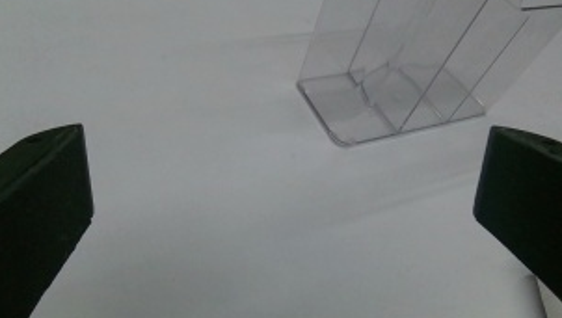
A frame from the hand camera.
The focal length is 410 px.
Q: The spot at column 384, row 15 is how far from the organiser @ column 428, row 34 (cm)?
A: 2.2
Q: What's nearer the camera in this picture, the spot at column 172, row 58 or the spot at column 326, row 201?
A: spot at column 326, row 201
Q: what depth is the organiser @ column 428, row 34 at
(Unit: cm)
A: 18.8
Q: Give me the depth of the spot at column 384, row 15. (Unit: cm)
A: 18.8
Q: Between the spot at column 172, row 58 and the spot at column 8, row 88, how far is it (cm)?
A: 9.4
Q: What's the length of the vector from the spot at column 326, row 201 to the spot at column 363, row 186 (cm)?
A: 2.6
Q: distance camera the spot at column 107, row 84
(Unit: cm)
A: 22.6
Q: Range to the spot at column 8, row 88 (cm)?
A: 20.8
